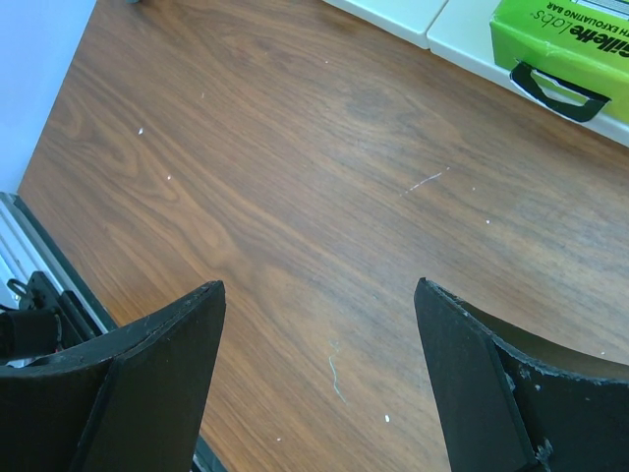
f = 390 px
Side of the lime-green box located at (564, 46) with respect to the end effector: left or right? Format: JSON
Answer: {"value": "right"}
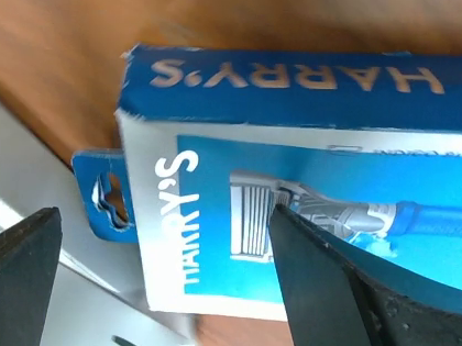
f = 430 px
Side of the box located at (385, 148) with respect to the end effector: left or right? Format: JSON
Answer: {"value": "right"}
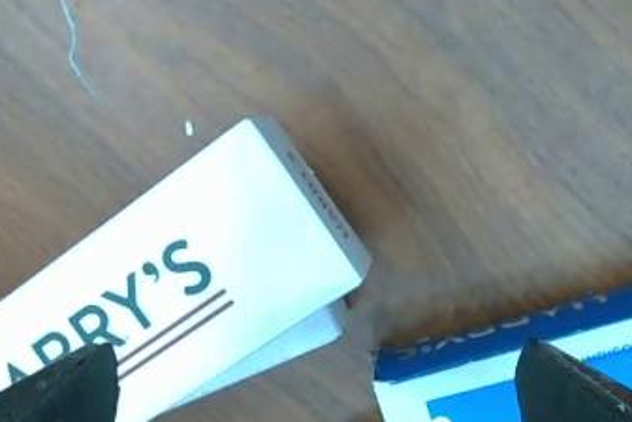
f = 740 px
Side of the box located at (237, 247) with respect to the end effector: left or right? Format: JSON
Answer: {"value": "left"}
